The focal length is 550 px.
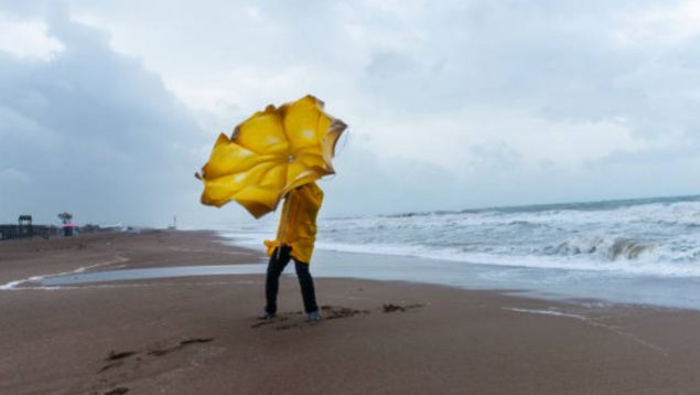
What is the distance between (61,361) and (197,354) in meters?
1.04

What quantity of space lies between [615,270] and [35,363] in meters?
9.28

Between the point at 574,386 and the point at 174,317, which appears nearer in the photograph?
the point at 574,386

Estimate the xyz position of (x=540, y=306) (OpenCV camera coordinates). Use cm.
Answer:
(213, 121, 611)

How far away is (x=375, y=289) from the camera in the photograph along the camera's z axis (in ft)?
26.2

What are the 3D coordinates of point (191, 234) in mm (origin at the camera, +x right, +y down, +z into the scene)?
(-11456, 2665, 39531)

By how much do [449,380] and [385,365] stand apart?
19.6 inches

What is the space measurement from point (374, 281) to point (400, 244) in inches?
401

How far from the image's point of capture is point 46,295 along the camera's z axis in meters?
7.99

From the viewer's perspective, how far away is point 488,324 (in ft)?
16.6

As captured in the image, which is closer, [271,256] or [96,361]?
[96,361]

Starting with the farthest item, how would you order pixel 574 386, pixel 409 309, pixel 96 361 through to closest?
pixel 409 309, pixel 96 361, pixel 574 386

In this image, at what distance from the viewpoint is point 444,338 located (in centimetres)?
455

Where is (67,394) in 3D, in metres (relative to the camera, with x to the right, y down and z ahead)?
(-1.75, 1.22, 3.39)

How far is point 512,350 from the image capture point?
4.09 meters

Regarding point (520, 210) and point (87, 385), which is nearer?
point (87, 385)

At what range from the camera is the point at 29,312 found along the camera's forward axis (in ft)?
21.3

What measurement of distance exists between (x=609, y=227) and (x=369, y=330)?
17074 mm

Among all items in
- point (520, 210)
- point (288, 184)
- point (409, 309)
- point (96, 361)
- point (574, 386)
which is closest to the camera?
point (574, 386)

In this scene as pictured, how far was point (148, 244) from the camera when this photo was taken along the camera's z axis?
80.8 ft

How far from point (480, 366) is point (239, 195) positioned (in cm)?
285

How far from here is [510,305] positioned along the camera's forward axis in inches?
246

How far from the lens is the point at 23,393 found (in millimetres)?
3492
